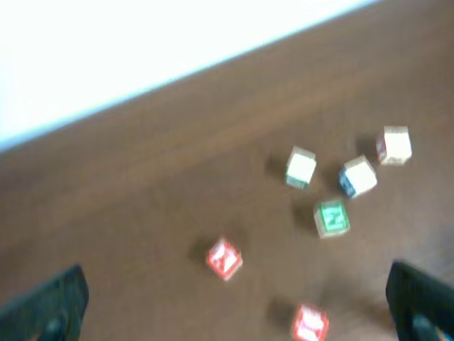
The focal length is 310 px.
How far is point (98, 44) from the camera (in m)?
0.387
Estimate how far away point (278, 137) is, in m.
0.440
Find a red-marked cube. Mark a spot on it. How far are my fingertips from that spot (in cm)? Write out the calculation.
Where the fingertips would meet: at (236, 280), depth ≈ 9.5 cm
Red-marked cube: at (224, 259), depth ≈ 34.3 cm
Ahead = object depth − fingertip depth = 34.3 − 9.5 = 24.8 cm
Right of the fingertips ≈ -1.6 cm
Down from the fingertips ≈ 6.4 cm
Total distance = √(ahead² + right² + down²) = √(24.8² + (-1.6)² + 6.4²) = 25.7 cm
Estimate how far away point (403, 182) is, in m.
0.405
